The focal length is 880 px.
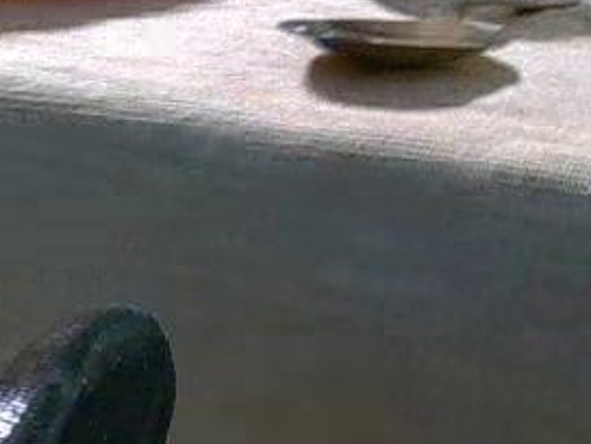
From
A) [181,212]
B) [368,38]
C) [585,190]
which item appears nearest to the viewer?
[585,190]

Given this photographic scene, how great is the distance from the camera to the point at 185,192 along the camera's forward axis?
0.427ft

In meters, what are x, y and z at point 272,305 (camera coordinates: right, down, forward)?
(-0.003, 0.013, 0.129)

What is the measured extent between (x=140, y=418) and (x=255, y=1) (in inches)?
6.64

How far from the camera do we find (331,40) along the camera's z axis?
0.17 metres

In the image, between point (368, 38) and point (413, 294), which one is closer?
point (413, 294)

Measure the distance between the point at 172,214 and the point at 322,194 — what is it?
2.4 centimetres

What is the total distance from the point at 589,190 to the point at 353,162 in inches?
1.27

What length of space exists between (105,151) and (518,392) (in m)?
0.07

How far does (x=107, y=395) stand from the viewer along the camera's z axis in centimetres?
8.2

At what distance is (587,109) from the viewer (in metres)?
0.14

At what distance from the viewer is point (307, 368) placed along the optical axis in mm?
131

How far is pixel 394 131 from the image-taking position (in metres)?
0.12

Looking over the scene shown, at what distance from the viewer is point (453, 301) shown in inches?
4.63

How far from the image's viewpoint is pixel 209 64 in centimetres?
16.2

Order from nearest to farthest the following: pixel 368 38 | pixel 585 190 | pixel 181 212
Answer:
pixel 585 190
pixel 181 212
pixel 368 38

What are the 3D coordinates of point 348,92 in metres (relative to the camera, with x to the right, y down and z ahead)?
(0.009, -0.021, 0.146)

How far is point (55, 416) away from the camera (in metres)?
0.07

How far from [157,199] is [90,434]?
2.34 inches

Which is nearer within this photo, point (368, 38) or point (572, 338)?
point (572, 338)

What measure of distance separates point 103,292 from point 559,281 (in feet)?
0.23

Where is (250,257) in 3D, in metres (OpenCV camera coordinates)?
(-0.006, 0.005, 0.128)
